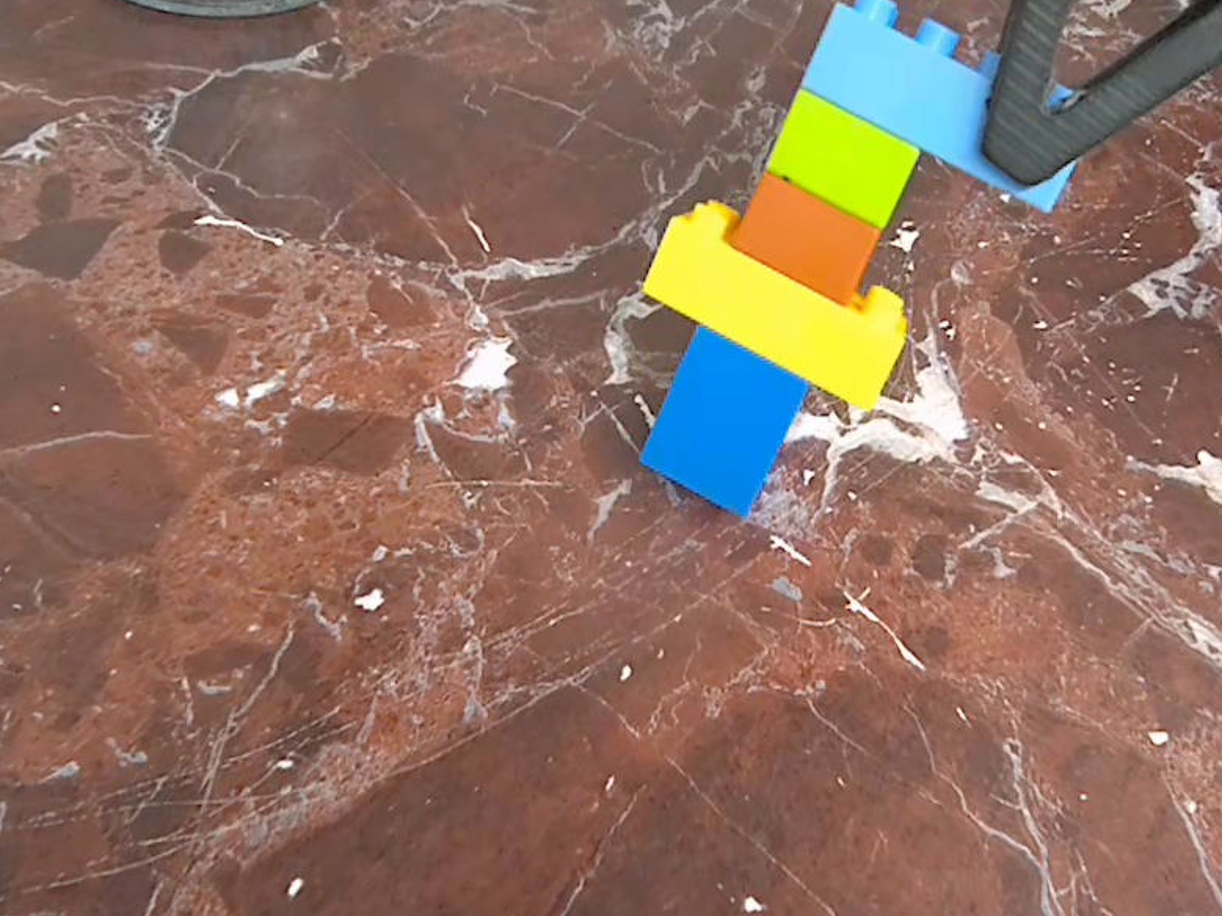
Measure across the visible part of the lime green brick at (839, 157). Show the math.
Actual size ≈ 3.1 cm
Edges: (783, 129), (903, 191)
Size in the image = √((903 − 783)² + (191 − 129)²) = 135 px
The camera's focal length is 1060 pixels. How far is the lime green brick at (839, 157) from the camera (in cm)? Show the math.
Depth = focal length × actual size / size in the image = 1060 × 3.1 / 135 = 24.3 cm
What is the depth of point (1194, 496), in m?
0.33
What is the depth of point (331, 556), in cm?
26.8
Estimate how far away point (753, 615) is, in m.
0.28
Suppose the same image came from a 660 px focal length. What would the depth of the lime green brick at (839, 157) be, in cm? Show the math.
Depth = focal length × actual size / size in the image = 660 × 3.1 / 135 = 15.2 cm
